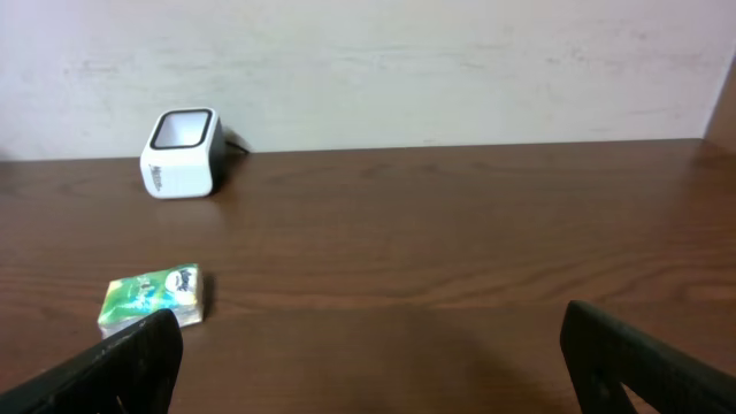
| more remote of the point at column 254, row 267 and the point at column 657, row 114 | the point at column 657, row 114 |
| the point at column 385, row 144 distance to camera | 24 in |
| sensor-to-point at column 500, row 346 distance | 11 in |
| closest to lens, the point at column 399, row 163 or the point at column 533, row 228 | the point at column 533, row 228 |
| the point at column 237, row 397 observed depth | 10 in |
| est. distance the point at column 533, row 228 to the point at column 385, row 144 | 11 in |
